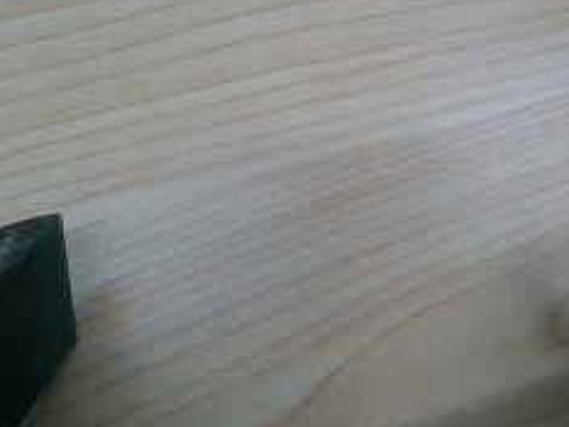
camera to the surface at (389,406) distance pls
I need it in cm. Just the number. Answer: 9.1
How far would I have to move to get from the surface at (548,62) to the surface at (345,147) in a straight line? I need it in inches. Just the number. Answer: 2.1
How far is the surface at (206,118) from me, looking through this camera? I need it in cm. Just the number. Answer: 11.6
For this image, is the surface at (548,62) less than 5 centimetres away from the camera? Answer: No
